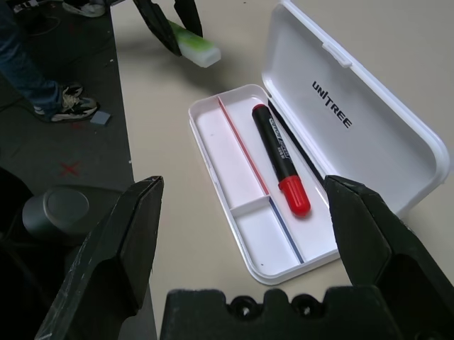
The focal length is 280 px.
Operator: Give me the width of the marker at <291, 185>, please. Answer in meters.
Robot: It's about 0.016 m across.
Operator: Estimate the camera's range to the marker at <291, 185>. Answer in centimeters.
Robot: Roughly 22.9 cm from the viewpoint.
